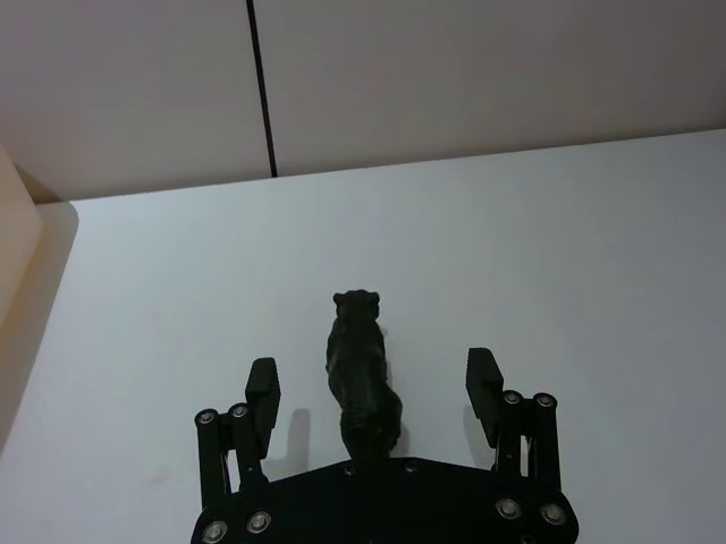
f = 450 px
the spot at <692, 150> compared to the spot at <255, 527>, nearer: the spot at <255, 527>
the spot at <491, 418> z-depth: 15.2 cm
depth at the spot at <636, 329>: 26.2 cm
depth of the spot at <70, 498>: 19.4 cm
distance from camera to the spot at <321, 462>: 20.9 cm
